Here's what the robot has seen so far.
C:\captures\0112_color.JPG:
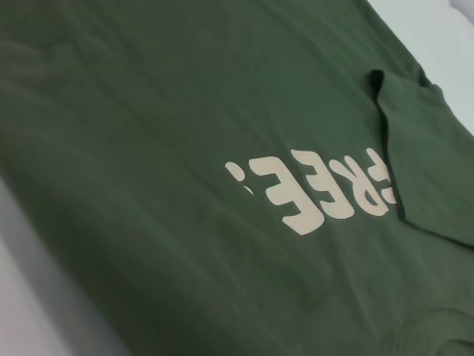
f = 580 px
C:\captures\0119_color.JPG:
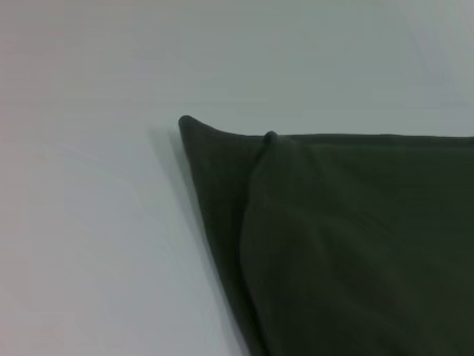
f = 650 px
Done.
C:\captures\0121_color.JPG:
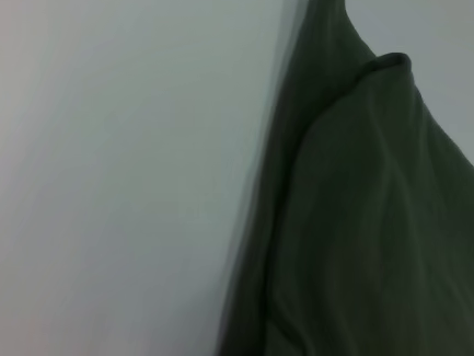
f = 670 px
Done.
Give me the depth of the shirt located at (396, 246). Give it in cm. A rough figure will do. 24cm.
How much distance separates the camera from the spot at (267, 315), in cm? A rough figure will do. 21cm.
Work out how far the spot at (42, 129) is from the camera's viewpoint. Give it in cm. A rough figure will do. 18cm.
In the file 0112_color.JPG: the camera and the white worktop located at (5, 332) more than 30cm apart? No.
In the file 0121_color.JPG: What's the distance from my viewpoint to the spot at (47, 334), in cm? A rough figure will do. 16cm.
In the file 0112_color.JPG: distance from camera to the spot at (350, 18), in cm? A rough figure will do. 57cm.
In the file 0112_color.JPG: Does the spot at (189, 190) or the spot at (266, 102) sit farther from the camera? The spot at (266, 102).
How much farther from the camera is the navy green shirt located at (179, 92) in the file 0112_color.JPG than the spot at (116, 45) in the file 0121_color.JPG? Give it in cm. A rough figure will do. 14cm.
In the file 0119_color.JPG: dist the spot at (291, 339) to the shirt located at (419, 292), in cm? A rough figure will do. 6cm.
